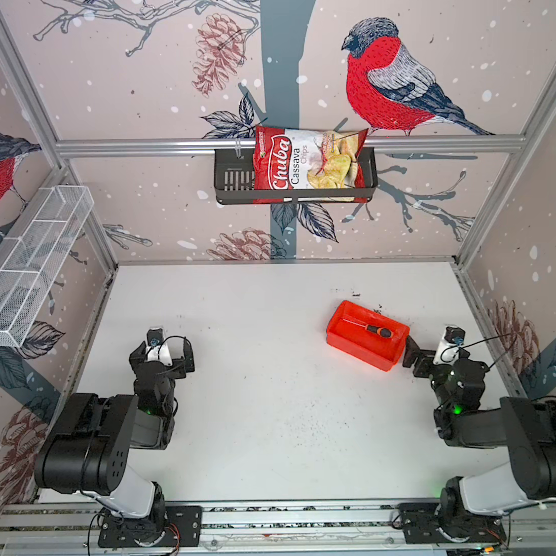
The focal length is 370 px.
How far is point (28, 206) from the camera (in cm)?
86.0
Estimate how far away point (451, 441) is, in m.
0.696
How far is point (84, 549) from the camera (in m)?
0.724
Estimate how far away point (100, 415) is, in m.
0.537
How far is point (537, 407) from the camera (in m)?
0.531
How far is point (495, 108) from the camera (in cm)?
89.4
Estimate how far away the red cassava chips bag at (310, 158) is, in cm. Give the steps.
Opposite edges: (310, 129), (310, 188)
Real span ≈ 13.4 cm
Span in pixels = 188 − 129 = 59 px
Distance = focal length × real span ÷ span in pixels = 370 × 13.4 ÷ 59 = 84.0 cm
